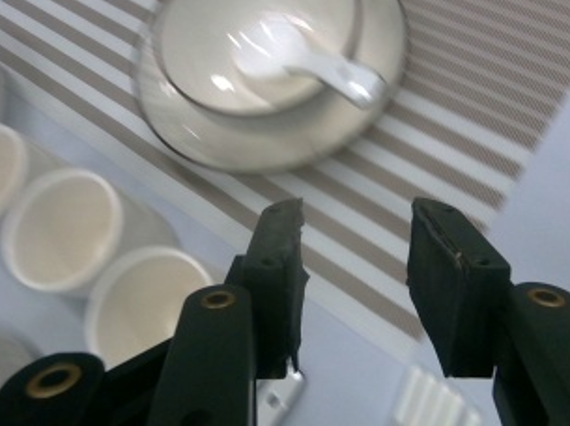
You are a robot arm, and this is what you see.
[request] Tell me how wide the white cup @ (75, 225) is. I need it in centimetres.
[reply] 6.5
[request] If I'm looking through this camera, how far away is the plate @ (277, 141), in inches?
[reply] 10.0
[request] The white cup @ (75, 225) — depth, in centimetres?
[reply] 23.7
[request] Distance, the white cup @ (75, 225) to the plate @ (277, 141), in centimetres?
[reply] 12.9
